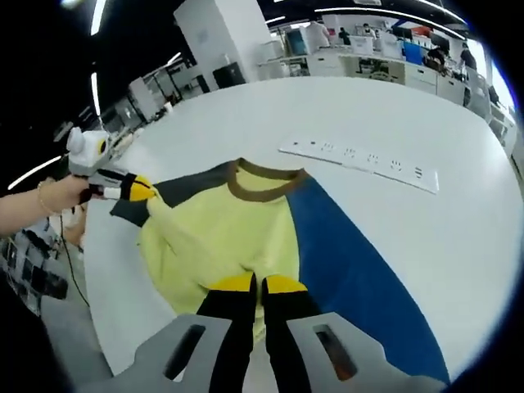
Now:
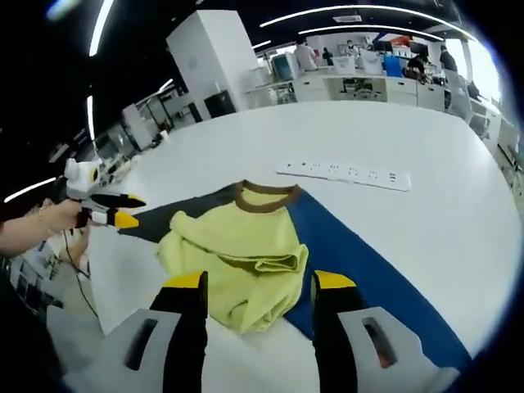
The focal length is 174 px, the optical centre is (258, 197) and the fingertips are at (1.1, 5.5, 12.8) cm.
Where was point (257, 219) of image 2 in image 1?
[250, 209]
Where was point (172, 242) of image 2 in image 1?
[151, 231]
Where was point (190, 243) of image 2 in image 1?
[170, 233]
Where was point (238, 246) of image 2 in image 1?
[225, 239]
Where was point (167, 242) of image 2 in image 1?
[146, 231]
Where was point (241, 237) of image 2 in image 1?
[229, 230]
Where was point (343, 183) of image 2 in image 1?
[360, 172]
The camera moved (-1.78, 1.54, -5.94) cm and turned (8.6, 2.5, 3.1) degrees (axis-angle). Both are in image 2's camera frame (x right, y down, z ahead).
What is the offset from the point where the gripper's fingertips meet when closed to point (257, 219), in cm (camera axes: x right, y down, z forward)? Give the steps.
Same point in image 1: (250, 209)
Lens distortion: small
Corrected for the turn = (250, 209) rotated by (-8.6, -2.5, -3.1) degrees = (243, 236)
Disparity in y = 236 - 219 = 17 px
Pixels from centre = 236 - 197 = 39 px
Depth = (focal length × move down - pixels from centre × move ahead) / disparity = (174 × 1.54 - 39 × (-5.94)) / 17 = (267.96 - (-231.66)) / 17 = 499.62 / 17 = 29.4 cm
Right of the camera = (x - centre x) × depth / focal length = (257 - 258) × 29.4 / 174 = -0.2 cm
Down from the camera = (y - centre y) × depth / focal length = (219 - 197) × 29.4 / 174 = 3.7 cm
Offset = (right, down, depth) - fingertips = (-0.2, 3.7, 29.4) - (1.1, 5.5, 12.8) = (-1.3, -1.8, 16.6) cm
Would closing now pinch that exact spot? no
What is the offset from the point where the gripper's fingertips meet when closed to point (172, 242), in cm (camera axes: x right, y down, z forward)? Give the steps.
Same point in image 1: (151, 231)
Lens distortion: too large to triangulate
Depth by eye ≈ 28.7 cm
Right of the camera ≈ -15.9 cm
Down from the camera ≈ 8.4 cm
Offset = (right, down, depth) - fingertips = (-15.9, 8.4, 28.7) - (1.1, 5.5, 12.8) = (-17.0, 2.9, 15.9) cm
Would closing now pinch that exact spot? no
